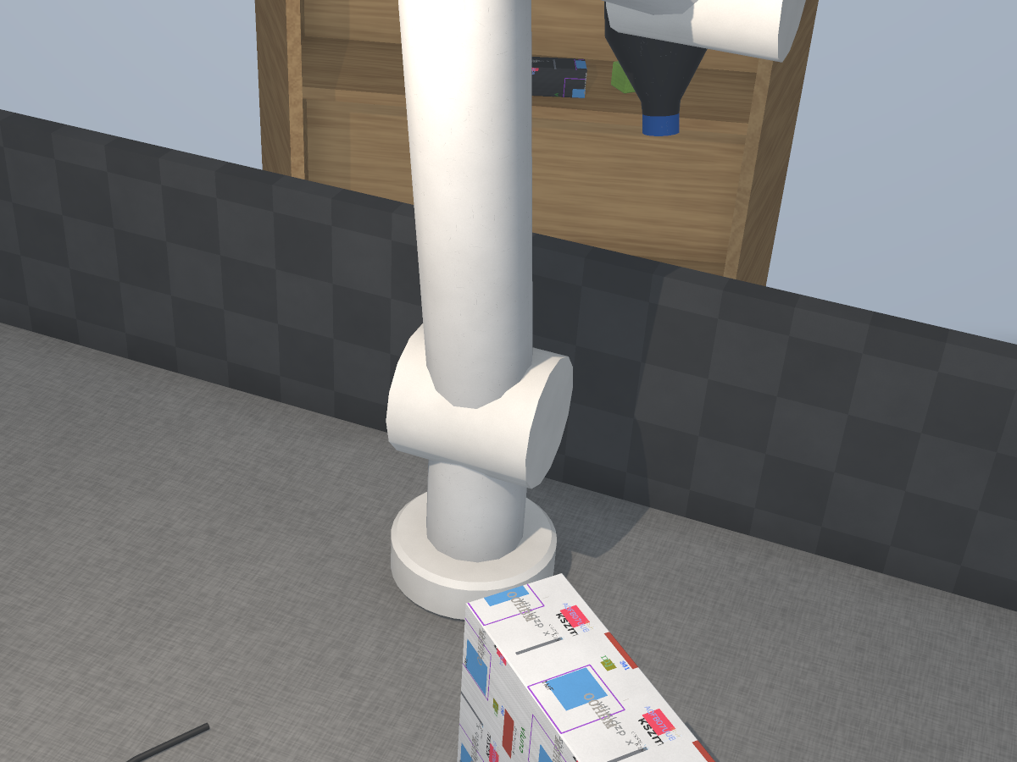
<question>Of the spot at pixel 308,453 and the spot at pixel 440,611, which one is farther from the camera?
(1) the spot at pixel 308,453
(2) the spot at pixel 440,611</question>
<answer>(1) the spot at pixel 308,453</answer>
<question>Using depth, how far is the spot at pixel 425,570 from the spot at pixel 308,453?
(1) 0.094 m
(2) 0.205 m</question>
<answer>(2) 0.205 m</answer>
<question>Estimate the camera's range to the spot at pixel 425,570.
(1) 0.545 m
(2) 0.320 m
(3) 0.188 m
(4) 0.928 m</question>
<answer>(4) 0.928 m</answer>
<question>In three-dimensional space, how far apart are the spot at pixel 533,522 and the spot at pixel 440,611?
(1) 0.030 m
(2) 0.096 m
(3) 0.054 m</question>
<answer>(2) 0.096 m</answer>
<question>Estimate depth: the spot at pixel 833,98.
(1) 1.642 m
(2) 2.801 m</question>
<answer>(2) 2.801 m</answer>
<question>The spot at pixel 547,479 from the spot at pixel 477,694, distance?
(1) 0.703 m
(2) 0.368 m</question>
<answer>(2) 0.368 m</answer>
<question>Report the depth value at the spot at pixel 547,479.
(1) 2.101 m
(2) 1.079 m</question>
<answer>(2) 1.079 m</answer>
